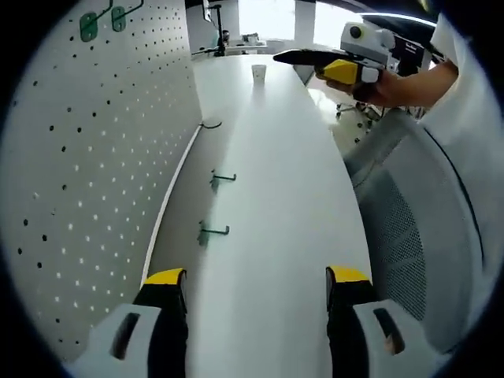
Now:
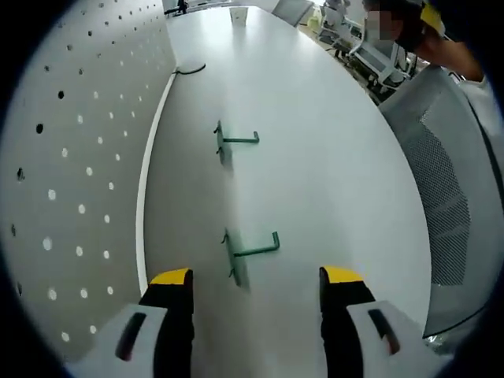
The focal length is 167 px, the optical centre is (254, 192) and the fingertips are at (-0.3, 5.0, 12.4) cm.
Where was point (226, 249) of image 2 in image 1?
[200, 226]
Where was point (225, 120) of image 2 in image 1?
[221, 165]
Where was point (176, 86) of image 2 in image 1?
[200, 136]
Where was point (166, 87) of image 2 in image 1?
[193, 136]
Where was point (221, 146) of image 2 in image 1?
[213, 179]
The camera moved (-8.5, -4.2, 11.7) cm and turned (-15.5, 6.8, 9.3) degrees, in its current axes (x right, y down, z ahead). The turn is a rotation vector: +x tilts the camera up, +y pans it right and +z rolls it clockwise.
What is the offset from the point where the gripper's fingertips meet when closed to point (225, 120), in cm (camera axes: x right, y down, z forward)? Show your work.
Same point in image 1: (221, 165)
Lens distortion: small
Corrected for the turn = (221, 165) rotated by (15.5, -6.8, -9.3) degrees = (188, 122)
Disparity in x = 188 - 225 = -37 px
Pixels from centre = 188 - 254 = -66 px
Depth = (focal length * move right - pixels from centre * move ahead) / disparity = (167 * (-8.5) - (-66) * 11.7) / (-37) = (-1419.5 - (-772.2)) / (-37) = -647.3 / (-37) = 17.5 cm
Right of the camera ~ -3.3 cm
Down from the camera ~ -8.2 cm
Offset = (right, down, depth) - fingertips = (-3.3, -8.2, 17.5) - (-0.3, 5.0, 12.4) = (-3.0, -13.2, 5.1) cm
If I closed now, would that point be between the fingertips? no
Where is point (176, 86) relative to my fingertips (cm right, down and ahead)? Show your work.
Same point in image 1: (200, 136)
Lens distortion: too large to triangulate
Depth by eye ~ 20.5 cm
Right of the camera ~ -12.4 cm
Down from the camera ~ -16.9 cm
Offset = (right, down, depth) - fingertips = (-12.4, -16.9, 20.5) - (-0.3, 5.0, 12.4) = (-12.1, -21.9, 8.1) cm
If I closed now, would that point be between the fingertips? no
